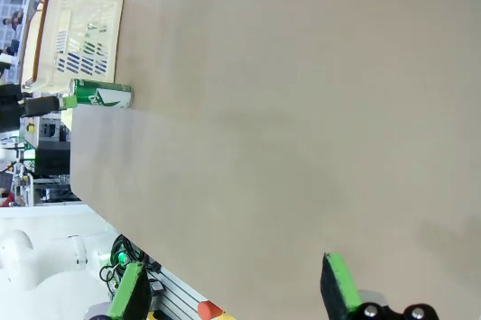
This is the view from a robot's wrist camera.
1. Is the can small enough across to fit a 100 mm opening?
Yes
